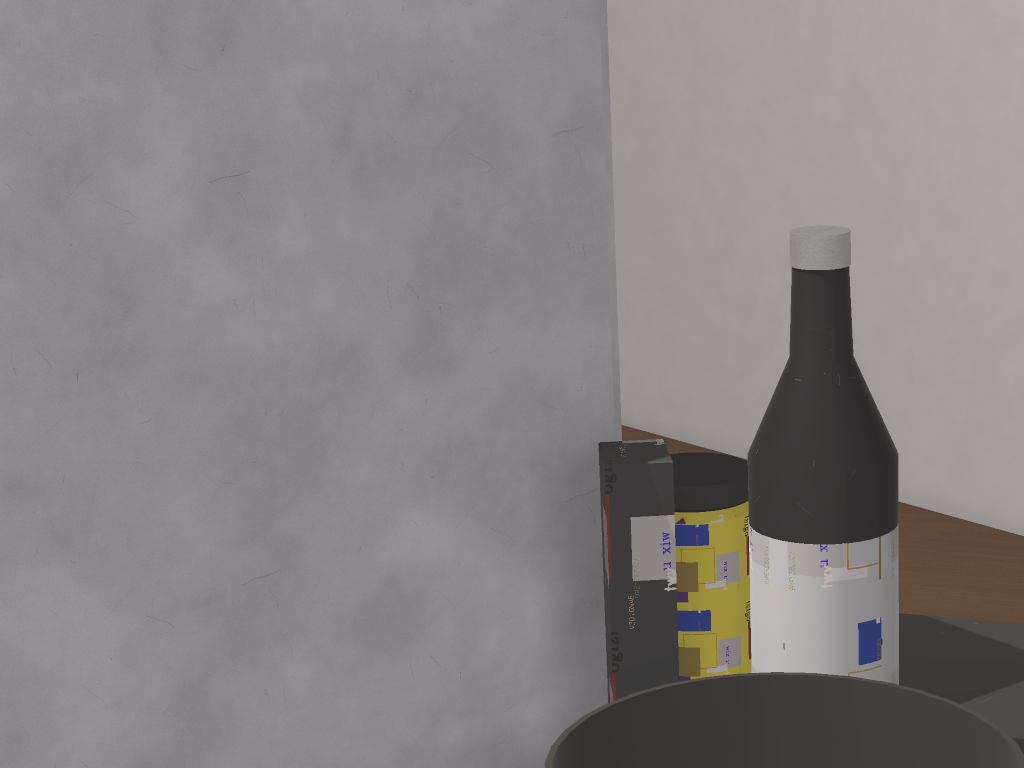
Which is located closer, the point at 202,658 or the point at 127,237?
the point at 127,237

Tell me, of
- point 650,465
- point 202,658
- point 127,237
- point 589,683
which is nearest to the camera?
point 127,237

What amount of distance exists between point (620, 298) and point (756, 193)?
547mm

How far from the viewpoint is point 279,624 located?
3.376 feet

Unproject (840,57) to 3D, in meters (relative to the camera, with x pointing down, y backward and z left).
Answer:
(-0.653, -4.163, -0.657)

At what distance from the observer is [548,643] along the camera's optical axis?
1131mm

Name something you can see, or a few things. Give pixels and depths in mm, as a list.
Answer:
- box (638, 565): 1094 mm

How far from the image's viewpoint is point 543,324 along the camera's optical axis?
109.2 centimetres

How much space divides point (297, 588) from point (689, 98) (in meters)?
3.619

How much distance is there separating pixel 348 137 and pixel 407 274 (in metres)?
0.077

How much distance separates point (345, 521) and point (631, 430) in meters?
3.863

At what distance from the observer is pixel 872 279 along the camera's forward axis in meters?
4.203

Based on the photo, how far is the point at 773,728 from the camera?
3.179ft

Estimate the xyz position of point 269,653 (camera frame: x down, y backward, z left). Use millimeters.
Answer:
(133, -1028, 120)

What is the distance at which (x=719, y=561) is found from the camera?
1157 millimetres

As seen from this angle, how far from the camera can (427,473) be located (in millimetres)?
1065

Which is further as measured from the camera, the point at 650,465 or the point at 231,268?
the point at 650,465

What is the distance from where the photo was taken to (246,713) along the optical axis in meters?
1.027
